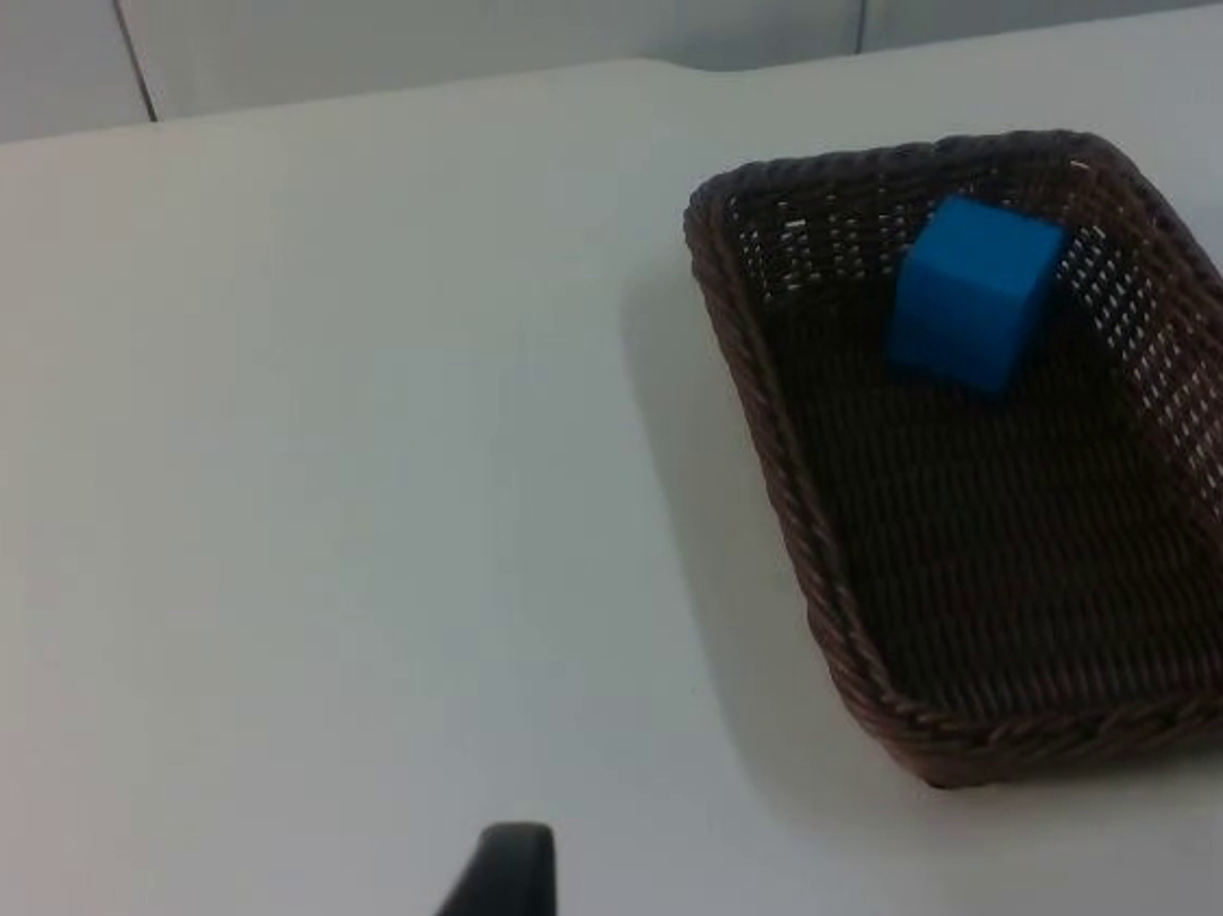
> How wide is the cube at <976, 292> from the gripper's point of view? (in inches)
2.3 inches
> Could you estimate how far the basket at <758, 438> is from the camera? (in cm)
46.7 centimetres
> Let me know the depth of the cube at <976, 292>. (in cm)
51.3 centimetres
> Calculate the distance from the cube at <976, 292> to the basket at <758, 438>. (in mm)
116 millimetres
